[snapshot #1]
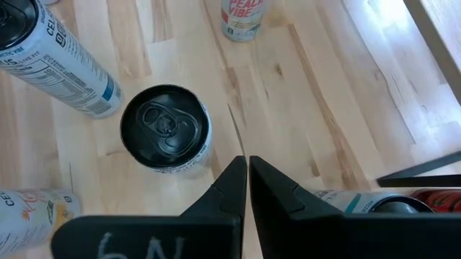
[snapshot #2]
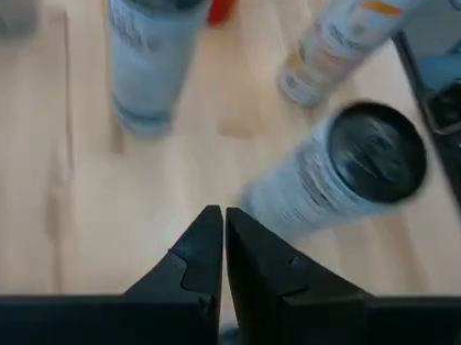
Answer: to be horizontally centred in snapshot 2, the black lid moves left.
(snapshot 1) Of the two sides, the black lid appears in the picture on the left.
